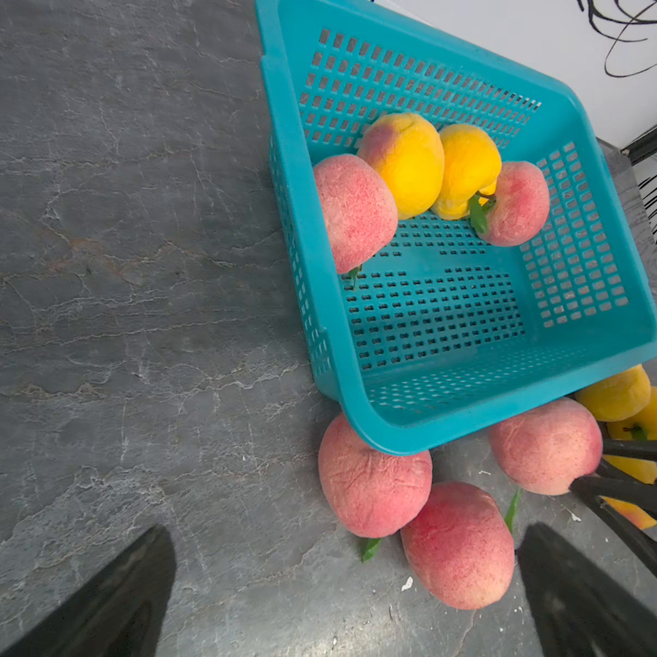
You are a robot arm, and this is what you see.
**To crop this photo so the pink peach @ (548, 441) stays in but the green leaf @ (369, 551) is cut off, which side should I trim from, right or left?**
left

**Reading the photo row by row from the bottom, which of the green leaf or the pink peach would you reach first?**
the green leaf

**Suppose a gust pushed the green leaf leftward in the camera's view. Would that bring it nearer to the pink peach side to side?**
no

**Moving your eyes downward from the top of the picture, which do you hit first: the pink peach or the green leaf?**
the pink peach

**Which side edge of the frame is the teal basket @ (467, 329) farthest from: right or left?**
left

